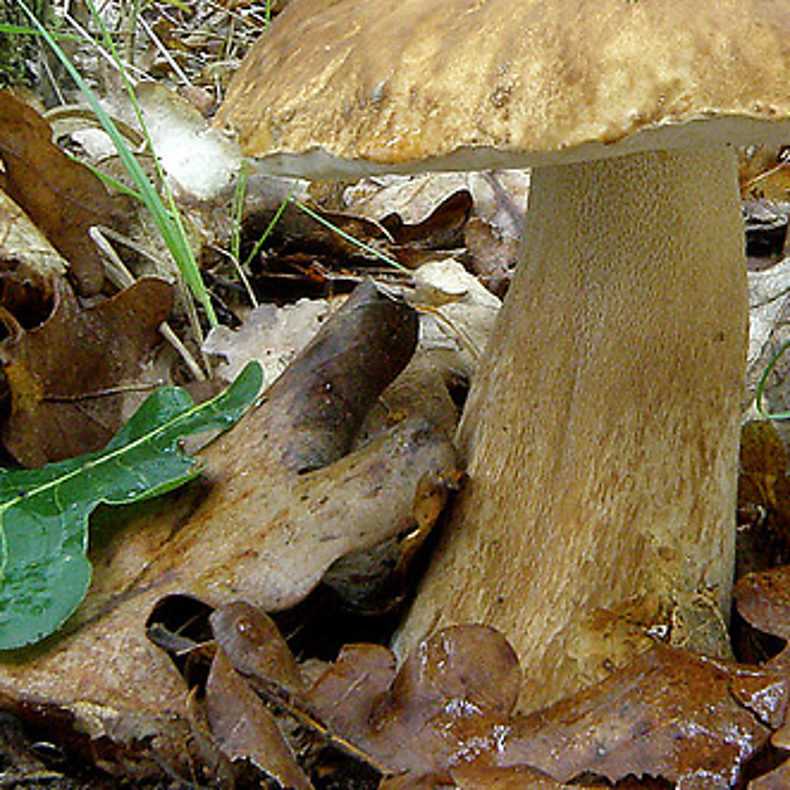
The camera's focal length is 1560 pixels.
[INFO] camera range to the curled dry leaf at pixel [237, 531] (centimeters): 25
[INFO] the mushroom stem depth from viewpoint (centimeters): 25
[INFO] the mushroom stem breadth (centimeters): 4
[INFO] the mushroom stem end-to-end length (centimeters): 9
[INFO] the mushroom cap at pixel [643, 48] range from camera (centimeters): 20
